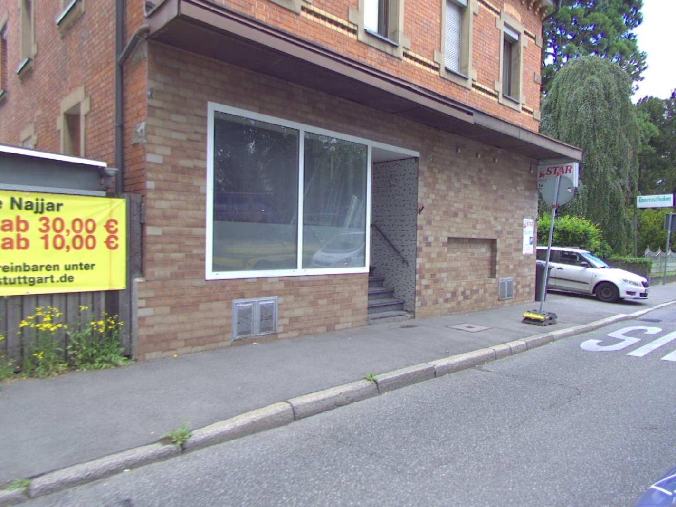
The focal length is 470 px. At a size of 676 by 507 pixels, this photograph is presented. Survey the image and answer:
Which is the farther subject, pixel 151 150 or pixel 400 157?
pixel 400 157

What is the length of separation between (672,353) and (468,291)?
12.3 feet

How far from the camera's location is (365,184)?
383 inches

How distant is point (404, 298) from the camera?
937 centimetres

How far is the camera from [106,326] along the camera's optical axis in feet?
16.6

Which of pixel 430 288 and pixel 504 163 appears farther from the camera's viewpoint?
pixel 504 163

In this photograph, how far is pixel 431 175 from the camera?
9.46 metres

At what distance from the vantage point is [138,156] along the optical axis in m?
5.40

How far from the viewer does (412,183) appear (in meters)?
9.30

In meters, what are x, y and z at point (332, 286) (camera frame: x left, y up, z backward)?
(0.10, -0.51, -7.52)

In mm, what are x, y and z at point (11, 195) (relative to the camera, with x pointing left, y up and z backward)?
(3234, 558, -4363)

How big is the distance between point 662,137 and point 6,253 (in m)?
43.7

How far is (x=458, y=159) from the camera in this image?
10.2 metres

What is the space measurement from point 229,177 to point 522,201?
745 cm

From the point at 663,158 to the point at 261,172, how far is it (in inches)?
1391

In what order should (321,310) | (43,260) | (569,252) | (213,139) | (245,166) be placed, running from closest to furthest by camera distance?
1. (43,260)
2. (213,139)
3. (321,310)
4. (245,166)
5. (569,252)

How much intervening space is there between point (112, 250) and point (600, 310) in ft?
37.1

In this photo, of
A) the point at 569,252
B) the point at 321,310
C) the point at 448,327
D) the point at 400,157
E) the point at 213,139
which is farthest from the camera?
the point at 569,252

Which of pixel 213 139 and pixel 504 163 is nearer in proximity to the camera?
pixel 213 139

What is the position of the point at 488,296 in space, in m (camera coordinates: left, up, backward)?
(-3.42, -0.95, -11.28)

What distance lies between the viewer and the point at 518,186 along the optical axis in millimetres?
12306

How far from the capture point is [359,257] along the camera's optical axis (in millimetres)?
7964

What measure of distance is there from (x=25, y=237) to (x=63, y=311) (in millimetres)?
834
